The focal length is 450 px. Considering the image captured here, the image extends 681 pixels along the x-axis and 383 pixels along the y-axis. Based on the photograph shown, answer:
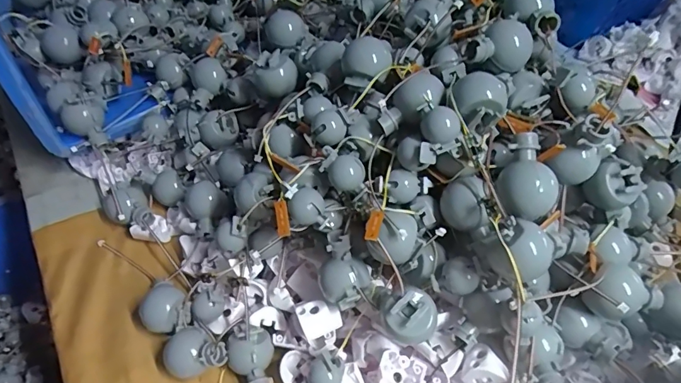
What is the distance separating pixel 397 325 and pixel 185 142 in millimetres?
272

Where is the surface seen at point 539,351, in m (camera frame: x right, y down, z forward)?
(0.129, 0.104, 0.293)

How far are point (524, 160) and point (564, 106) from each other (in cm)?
6.4

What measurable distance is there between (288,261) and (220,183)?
9.7cm

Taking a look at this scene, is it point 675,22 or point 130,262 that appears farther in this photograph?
point 675,22

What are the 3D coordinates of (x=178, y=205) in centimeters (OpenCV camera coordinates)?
(-15.6, 1.3, 43.5)

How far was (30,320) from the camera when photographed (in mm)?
698

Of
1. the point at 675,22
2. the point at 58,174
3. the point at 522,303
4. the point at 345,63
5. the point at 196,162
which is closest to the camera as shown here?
the point at 522,303

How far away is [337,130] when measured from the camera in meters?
0.321

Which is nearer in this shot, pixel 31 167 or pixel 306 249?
pixel 306 249

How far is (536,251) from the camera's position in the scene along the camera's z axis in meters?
0.266

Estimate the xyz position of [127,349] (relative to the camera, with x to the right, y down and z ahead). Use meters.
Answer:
(-0.174, 0.129, 0.369)

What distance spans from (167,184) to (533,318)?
0.346 meters

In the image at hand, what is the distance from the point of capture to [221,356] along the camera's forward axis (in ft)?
1.099

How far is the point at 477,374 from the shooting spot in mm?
304

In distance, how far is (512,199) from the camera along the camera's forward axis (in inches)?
11.16

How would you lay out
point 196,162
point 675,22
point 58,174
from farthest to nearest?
point 675,22, point 58,174, point 196,162

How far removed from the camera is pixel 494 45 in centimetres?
32.3

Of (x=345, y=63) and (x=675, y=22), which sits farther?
(x=675, y=22)

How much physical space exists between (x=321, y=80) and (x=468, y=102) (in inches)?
4.69

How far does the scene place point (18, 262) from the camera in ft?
2.426

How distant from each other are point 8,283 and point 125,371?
0.548 meters

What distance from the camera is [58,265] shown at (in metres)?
0.418
